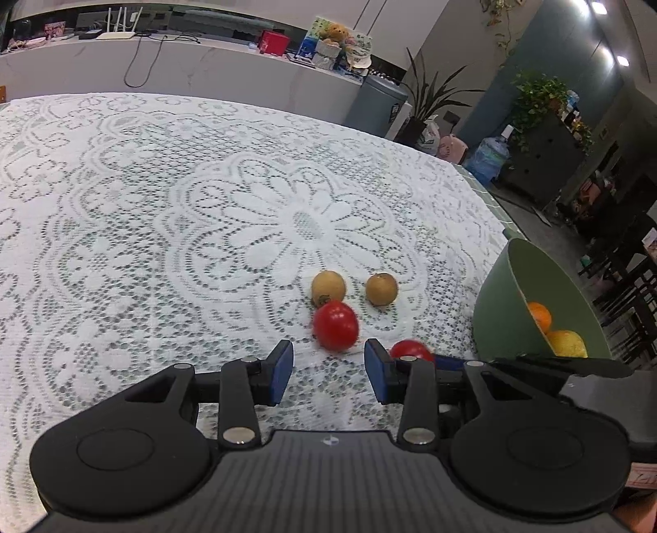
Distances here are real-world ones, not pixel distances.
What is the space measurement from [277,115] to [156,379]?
45.4 cm

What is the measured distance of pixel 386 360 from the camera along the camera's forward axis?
0.113 meters

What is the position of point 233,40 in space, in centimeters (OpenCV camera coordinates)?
(-53.9, -130.9, 128.4)

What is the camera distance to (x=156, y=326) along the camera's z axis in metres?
0.160

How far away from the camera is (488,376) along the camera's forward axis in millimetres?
85

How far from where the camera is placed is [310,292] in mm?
227

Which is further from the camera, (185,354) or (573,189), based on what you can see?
(573,189)

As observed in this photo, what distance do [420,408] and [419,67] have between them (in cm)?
224.2

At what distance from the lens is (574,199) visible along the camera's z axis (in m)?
3.525

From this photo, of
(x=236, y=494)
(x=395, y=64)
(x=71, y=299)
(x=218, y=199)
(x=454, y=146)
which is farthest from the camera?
(x=454, y=146)

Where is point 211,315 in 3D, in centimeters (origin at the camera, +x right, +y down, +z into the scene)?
(-7.4, 2.6, 18.0)

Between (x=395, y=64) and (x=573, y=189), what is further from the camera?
(x=573, y=189)

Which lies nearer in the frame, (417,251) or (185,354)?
(185,354)

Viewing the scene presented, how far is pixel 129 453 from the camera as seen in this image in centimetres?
4.6

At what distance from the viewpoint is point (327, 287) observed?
209 millimetres

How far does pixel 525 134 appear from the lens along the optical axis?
2100 mm

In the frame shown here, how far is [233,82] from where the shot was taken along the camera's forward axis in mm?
1290

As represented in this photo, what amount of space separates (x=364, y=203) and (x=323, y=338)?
20.4 cm

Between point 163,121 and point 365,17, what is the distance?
1772 millimetres

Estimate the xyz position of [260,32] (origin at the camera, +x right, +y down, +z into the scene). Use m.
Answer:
(-0.397, -1.388, 1.322)

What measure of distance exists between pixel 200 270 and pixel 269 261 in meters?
0.054

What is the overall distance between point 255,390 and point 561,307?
0.368 metres

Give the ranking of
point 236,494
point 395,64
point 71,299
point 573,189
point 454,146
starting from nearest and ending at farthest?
point 236,494 < point 71,299 < point 395,64 < point 454,146 < point 573,189
